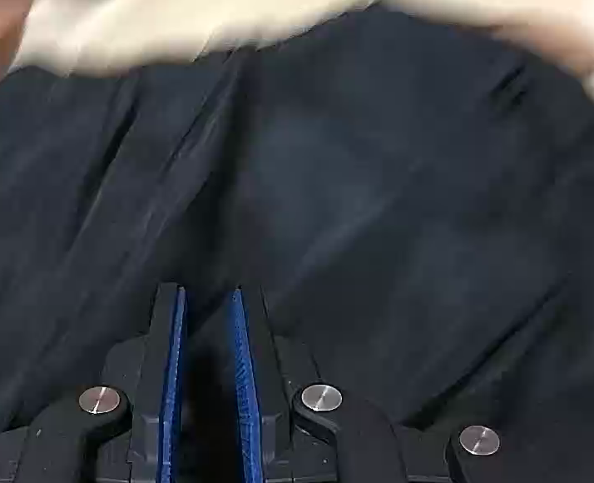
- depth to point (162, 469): 2.6 inches
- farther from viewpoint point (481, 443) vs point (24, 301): point (24, 301)
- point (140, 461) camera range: 2.7 inches
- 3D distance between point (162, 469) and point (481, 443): 1.9 inches
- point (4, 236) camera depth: 7.4 inches
